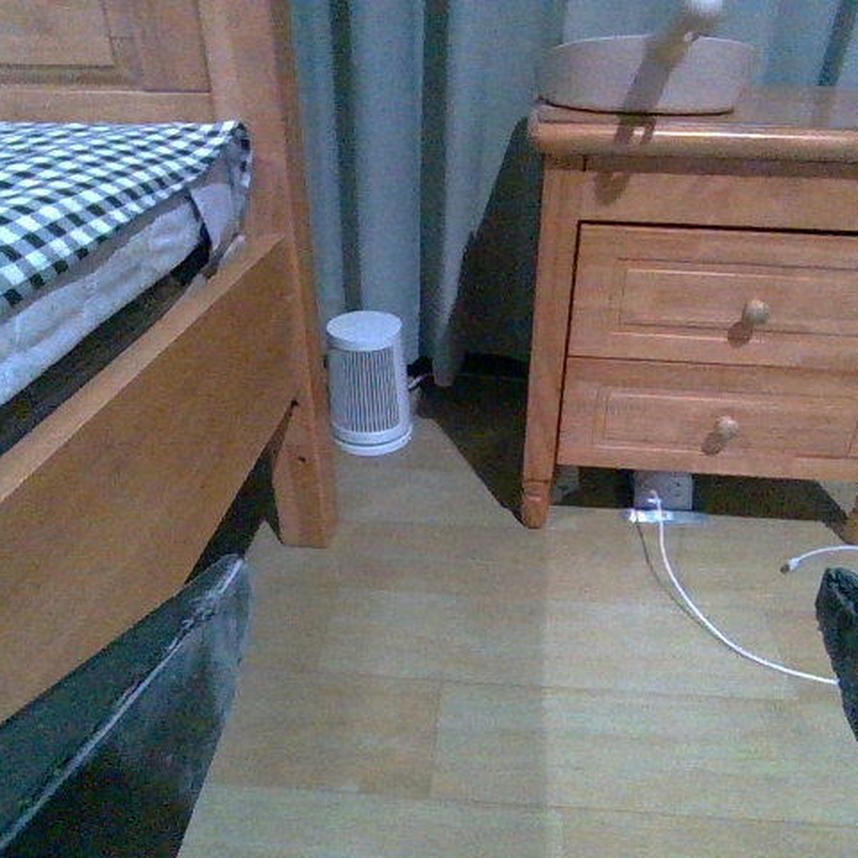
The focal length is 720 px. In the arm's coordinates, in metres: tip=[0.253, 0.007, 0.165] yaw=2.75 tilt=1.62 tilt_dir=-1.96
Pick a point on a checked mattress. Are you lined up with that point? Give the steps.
Checked mattress: pixel (25, 215)
Going straight down, the gripper lands: below the picture
Error right in the picture ≈ -0.239 m
Error up in the picture ≈ 0.301 m
Picture right, in the arm's axes = (cos(yaw), sin(yaw)) = (cos(2.75), sin(2.75)) = (-0.924, 0.382)
Picture up, in the arm's axes = (-sin(yaw), cos(yaw)) = (-0.382, -0.924)
Move = error right · picture right + error up · picture up = -0.239 · (-0.924, 0.382) + 0.301 · (-0.382, -0.924) = (0.106, -0.369) m
New position = tip + move = (0.253, 0.007) + (0.106, -0.369) = (0.359, -0.362) m
Distance to move = √(0.106² + (-0.369)²) = 0.384 m
Lined up (within 0.02 m)? 0.384 ≥ 0.02, so no
